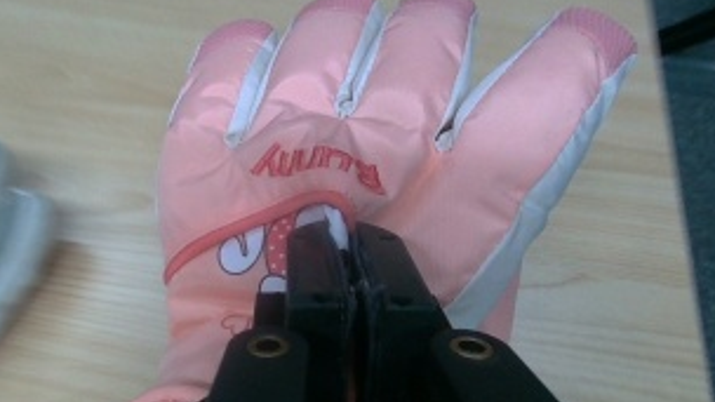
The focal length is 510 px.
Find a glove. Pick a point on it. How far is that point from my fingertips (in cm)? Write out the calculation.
Where the fingertips would meet: pixel (328, 273), depth ~ 11.2 cm
Glove: pixel (332, 125), depth ~ 11.8 cm
Forward = object depth - fingertip depth = 11.8 - 11.2 = 0.6 cm
Right of the fingertips ~ 0.1 cm
Down from the fingertips ~ -3.4 cm
Distance = sqrt(forward**2 + right**2 + down**2) = sqrt(0.6**2 + 0.1**2 + (-3.4)**2) = 3.5 cm
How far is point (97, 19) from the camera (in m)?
0.276
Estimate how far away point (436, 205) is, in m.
0.112
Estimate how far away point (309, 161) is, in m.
0.114
